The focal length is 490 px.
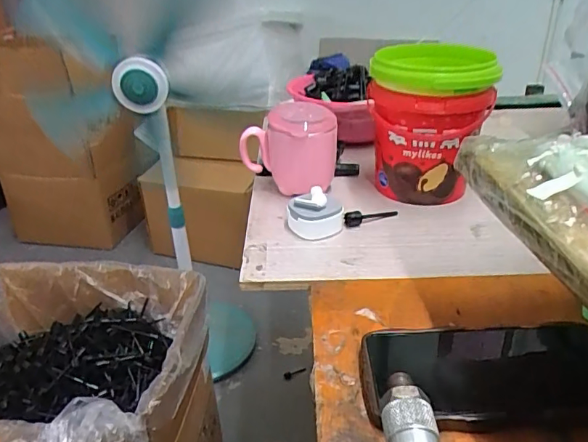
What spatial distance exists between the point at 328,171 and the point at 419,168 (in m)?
0.10

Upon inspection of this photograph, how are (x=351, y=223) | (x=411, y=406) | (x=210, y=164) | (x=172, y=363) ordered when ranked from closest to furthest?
(x=411, y=406), (x=351, y=223), (x=172, y=363), (x=210, y=164)

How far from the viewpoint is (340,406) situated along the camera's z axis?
314 millimetres

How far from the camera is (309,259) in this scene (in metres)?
0.46

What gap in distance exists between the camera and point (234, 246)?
1614 mm

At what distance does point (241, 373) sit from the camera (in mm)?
1247

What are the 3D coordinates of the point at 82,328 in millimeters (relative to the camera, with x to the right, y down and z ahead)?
(-384, 196, 884)

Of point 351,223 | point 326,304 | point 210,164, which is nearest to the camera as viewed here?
point 326,304

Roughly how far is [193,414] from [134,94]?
61.3 centimetres

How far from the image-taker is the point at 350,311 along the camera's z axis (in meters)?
0.39

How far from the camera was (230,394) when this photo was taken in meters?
1.22

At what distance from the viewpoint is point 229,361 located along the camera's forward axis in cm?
126.2

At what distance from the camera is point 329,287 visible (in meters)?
0.42

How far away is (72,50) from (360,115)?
640 mm

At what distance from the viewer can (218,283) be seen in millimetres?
1679

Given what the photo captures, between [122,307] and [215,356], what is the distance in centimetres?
38.6

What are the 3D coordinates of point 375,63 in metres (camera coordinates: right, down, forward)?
(0.086, -0.165, 0.512)

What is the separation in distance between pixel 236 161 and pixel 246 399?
0.76m

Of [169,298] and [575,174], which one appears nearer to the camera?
[575,174]

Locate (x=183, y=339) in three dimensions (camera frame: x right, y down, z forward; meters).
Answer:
(-0.171, 0.183, 0.751)

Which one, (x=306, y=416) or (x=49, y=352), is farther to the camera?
(x=306, y=416)

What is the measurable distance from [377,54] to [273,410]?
0.95 metres

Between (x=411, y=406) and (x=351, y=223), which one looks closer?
(x=411, y=406)
